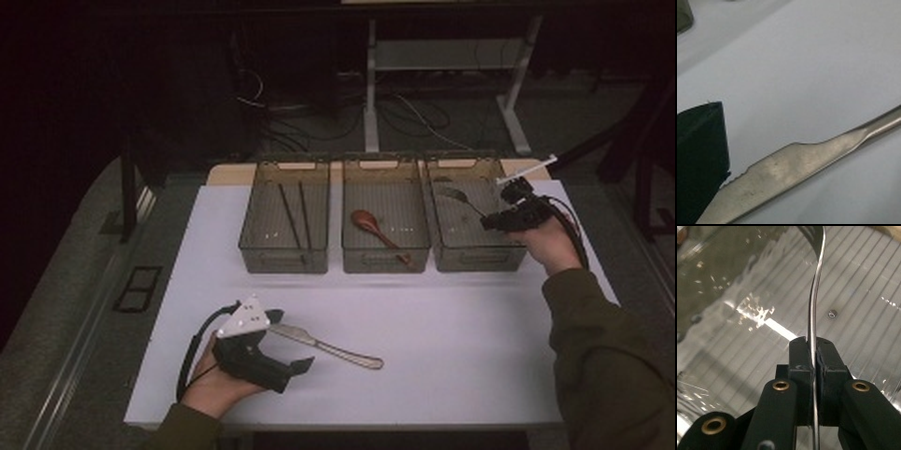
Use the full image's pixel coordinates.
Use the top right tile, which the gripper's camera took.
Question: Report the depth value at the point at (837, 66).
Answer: Approx. 19.0 cm

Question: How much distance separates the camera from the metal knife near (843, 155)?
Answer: Approx. 15.3 cm

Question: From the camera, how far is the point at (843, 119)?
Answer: Approx. 16.6 cm

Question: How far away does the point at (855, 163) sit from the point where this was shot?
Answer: Approx. 15.0 cm

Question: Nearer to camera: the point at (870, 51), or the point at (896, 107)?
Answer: The point at (896, 107)

